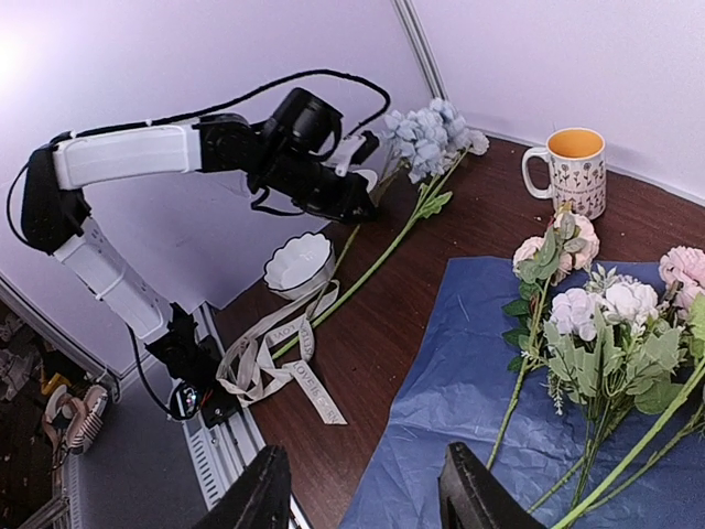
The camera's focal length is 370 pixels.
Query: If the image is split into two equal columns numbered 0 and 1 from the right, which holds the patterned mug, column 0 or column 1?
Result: column 0
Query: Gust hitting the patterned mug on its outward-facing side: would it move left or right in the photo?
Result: left
